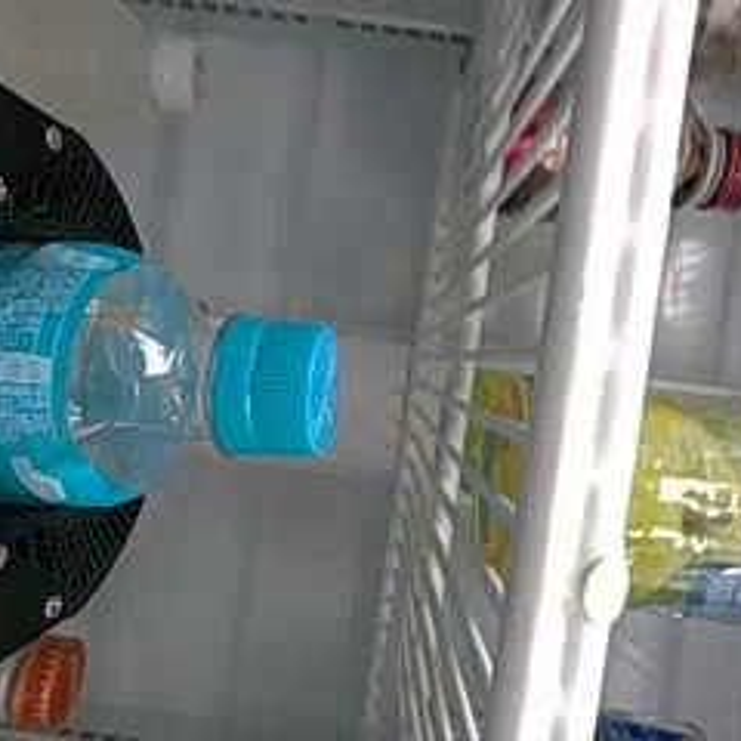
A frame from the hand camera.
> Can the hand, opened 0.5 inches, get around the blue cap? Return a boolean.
false
